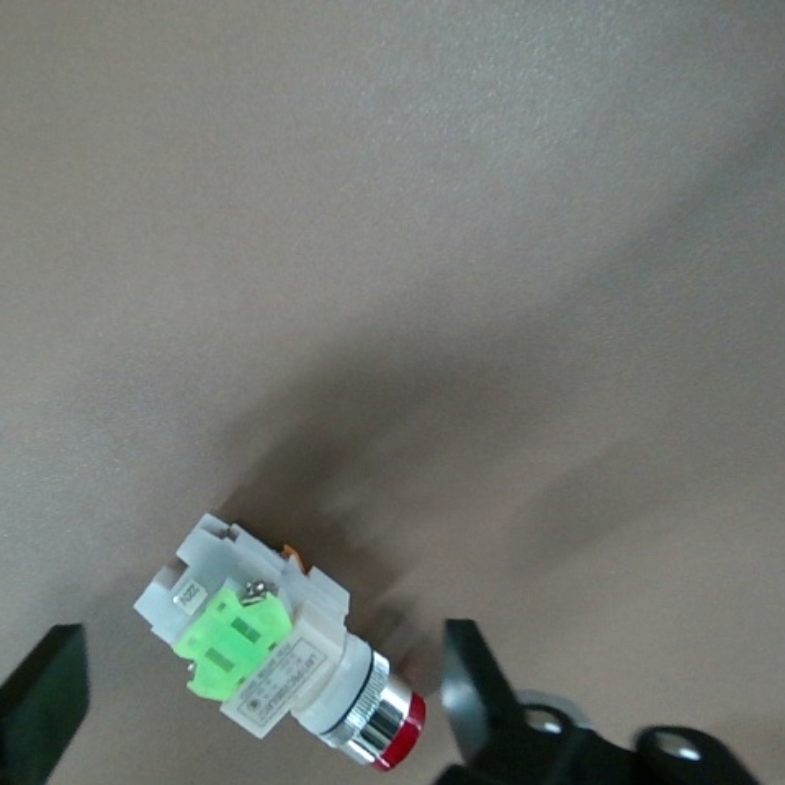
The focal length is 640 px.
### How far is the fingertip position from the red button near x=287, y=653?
approximately 6 mm

